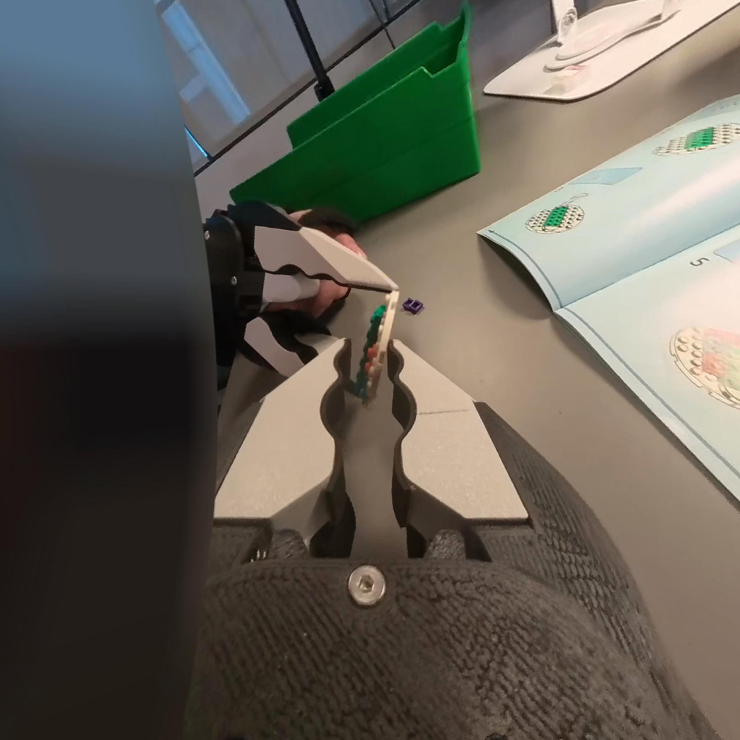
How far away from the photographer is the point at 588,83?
310 mm

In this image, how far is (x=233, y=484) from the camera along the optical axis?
0.233 ft

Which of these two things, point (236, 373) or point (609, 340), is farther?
point (236, 373)

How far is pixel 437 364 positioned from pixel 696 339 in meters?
0.118

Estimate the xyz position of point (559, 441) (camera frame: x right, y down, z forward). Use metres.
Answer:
(0.085, 0.032, 0.140)

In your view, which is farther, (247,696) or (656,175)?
(656,175)

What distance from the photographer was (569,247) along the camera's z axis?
178mm

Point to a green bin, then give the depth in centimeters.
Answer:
(380, 132), 29.4 centimeters

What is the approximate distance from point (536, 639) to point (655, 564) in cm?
9.8

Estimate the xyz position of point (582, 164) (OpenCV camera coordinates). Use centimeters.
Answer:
(16.9, -16.4, 24.7)

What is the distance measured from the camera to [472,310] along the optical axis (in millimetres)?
212

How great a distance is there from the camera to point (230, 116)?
2.244 metres

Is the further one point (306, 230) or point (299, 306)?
point (299, 306)

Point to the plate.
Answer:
(386, 340)

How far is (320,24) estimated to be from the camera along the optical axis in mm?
1939

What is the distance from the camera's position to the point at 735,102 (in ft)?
0.626

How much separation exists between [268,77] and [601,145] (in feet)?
9.008

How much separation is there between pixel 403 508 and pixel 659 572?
0.097 m

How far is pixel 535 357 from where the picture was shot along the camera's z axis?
16.9 centimetres

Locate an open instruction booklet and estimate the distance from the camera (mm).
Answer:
(640, 260), 166 mm
